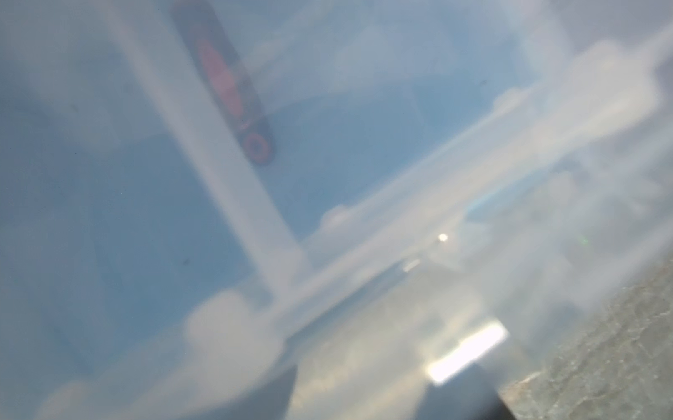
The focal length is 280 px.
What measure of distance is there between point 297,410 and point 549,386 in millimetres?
141

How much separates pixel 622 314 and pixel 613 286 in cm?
2.0

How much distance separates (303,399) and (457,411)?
0.269 ft

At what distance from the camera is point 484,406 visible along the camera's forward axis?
0.213ft

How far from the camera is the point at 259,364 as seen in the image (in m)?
0.14

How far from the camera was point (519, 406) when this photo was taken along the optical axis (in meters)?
0.15

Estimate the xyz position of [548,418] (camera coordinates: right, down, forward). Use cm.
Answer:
(12.2, 11.2, 15.4)

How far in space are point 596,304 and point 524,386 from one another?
61 mm

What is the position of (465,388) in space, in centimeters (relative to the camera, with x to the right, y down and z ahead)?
(3.4, 4.4, 7.3)

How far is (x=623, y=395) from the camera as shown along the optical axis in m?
0.16

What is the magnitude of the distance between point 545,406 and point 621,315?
69mm

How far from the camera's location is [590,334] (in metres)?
0.15

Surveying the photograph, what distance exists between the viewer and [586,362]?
155 millimetres

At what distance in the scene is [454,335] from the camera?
0.14 meters

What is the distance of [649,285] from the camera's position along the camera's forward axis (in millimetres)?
156

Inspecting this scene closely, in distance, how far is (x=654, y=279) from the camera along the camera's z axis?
0.512 feet

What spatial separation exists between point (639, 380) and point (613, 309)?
0.05 meters

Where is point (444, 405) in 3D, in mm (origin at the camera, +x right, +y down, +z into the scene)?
(57, 96, 146)
